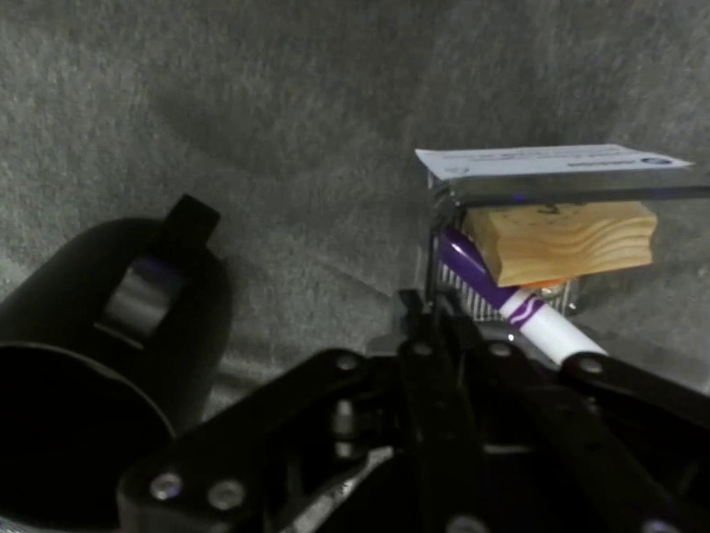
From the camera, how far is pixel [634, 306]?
10 inches
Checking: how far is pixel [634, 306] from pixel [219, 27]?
9 inches
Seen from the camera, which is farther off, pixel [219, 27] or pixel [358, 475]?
Pixel [219, 27]
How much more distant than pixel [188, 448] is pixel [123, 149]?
5 inches
